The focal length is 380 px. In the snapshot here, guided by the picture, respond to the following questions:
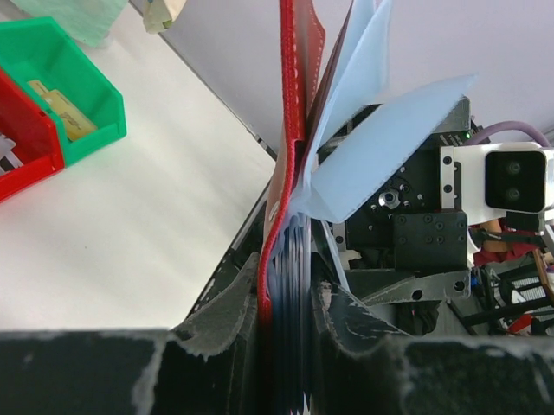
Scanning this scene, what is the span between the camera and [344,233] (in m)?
0.279

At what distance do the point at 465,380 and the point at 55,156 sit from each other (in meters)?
0.541

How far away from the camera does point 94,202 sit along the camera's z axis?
53.7 centimetres

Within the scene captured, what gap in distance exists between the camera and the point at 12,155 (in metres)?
0.480

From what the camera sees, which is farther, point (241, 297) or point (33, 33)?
point (33, 33)

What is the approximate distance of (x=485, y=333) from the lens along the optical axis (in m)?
3.784

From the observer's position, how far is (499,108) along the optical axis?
0.755 meters

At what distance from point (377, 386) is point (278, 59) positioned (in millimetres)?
872

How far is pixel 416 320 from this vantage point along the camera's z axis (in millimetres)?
957

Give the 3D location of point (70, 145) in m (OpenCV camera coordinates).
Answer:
(-0.271, -0.082, 0.500)

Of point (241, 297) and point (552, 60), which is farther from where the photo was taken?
point (552, 60)

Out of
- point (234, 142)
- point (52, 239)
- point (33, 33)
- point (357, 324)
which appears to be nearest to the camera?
point (357, 324)

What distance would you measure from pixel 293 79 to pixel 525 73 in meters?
0.808

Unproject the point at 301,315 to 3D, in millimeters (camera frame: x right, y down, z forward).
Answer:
(7, 28, 97)

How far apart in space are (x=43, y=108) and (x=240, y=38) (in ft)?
1.610

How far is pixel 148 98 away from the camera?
2.301 feet

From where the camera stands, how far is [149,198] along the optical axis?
1.987 feet

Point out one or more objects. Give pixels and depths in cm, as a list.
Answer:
- dark red wallet-like card holder (299,87): 9.7 cm
